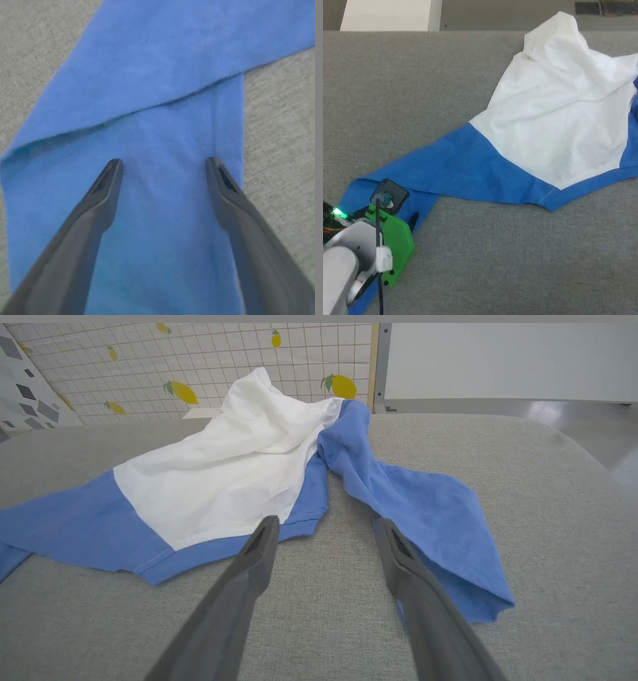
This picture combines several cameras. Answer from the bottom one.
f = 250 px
1. How much is the distance from the lemon-patterned tiled panel at pixel (199, 363) to the white panel at pixel (498, 363), in cm? Digits only.
105.7
2. How much is the distance from pixel (345, 353) to pixel (268, 478), in cm? Digits only.
65.3
3. How much is the distance from pixel (196, 375) to pixel (137, 419), in cm? Digits only.
38.4
4. How much is the distance from pixel (269, 613) to pixel (58, 530), in cm? Digits only.
24.6
5. Is it pixel (345, 353) or the white panel at pixel (498, 363) that's closer to the camera?
pixel (345, 353)
6. Give me the range from the camera to the lemon-patterned tiled panel at pixel (199, 363). (in cm) Digits only.
82.3
